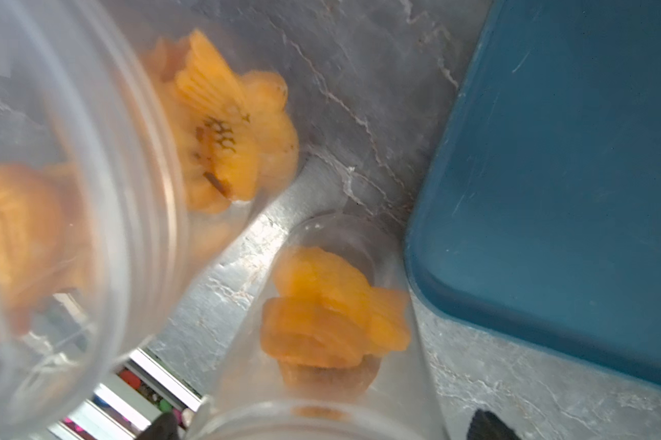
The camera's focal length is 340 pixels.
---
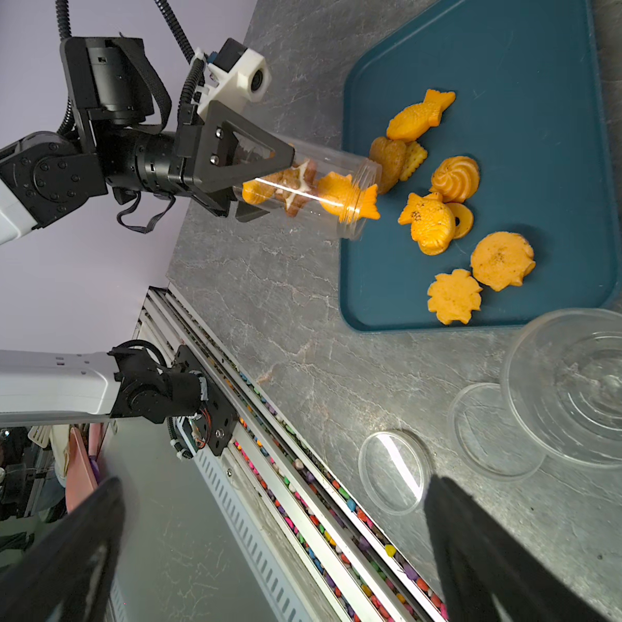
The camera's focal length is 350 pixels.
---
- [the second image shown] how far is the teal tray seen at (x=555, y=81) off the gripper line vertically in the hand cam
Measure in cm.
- Up by 11.0 centimeters.
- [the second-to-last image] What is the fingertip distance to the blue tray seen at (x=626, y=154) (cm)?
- 15.4 centimeters.
